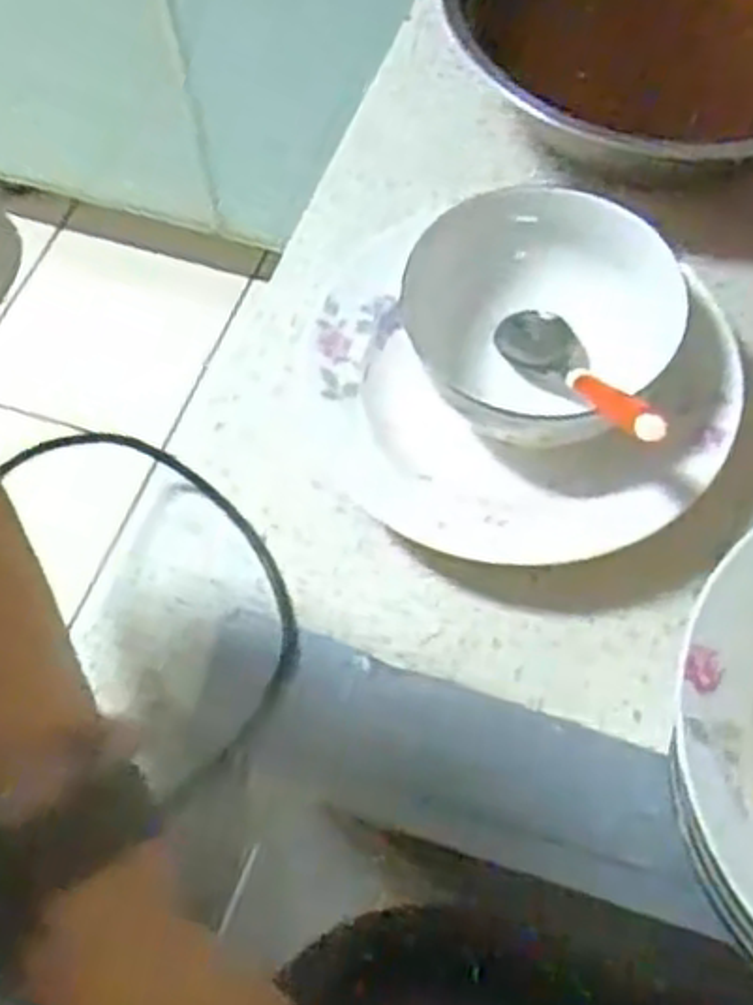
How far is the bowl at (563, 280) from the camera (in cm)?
53.7
